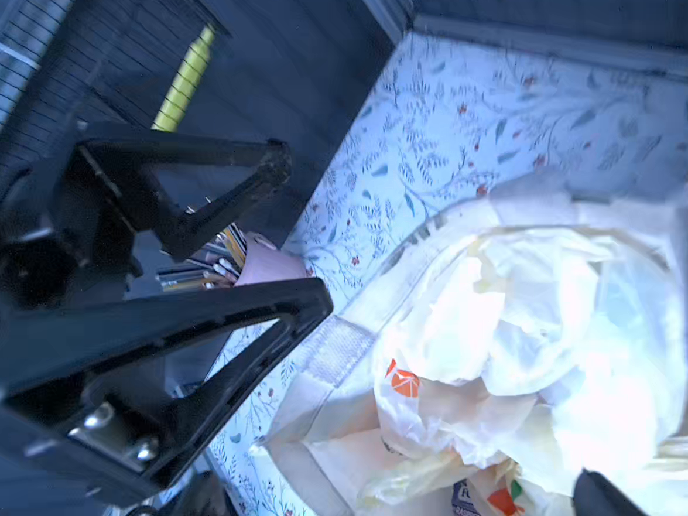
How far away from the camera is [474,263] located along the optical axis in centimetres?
21.8

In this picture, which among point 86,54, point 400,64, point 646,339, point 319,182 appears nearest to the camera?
point 646,339

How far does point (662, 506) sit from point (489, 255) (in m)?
0.16

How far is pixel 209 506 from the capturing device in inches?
3.44

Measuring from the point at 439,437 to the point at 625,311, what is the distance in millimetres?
131

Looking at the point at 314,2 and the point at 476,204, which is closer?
the point at 476,204

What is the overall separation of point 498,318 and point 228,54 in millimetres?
530

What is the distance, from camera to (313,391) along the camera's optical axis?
0.25 metres

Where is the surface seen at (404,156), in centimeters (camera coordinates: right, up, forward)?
(9.5, 14.4, 59.6)

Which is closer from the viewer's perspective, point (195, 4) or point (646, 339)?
point (646, 339)

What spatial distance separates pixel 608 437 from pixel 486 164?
0.36 metres

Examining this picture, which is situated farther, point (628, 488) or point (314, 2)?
point (314, 2)

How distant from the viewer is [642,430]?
0.19 metres

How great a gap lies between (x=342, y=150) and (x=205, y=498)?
64.6 centimetres

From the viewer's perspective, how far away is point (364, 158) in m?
0.65

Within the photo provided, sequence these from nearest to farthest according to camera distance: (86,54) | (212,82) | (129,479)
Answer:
1. (129,479)
2. (86,54)
3. (212,82)

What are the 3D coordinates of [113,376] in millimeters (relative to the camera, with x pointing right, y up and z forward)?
(-62, -31, 119)

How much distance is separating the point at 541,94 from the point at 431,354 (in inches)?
15.80

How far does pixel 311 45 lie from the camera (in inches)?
25.32

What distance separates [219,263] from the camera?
57.0 centimetres

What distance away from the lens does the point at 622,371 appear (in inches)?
7.59

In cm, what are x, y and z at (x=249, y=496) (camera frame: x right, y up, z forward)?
(-13.4, -32.6, 59.4)

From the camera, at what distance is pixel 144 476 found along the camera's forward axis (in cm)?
13.4
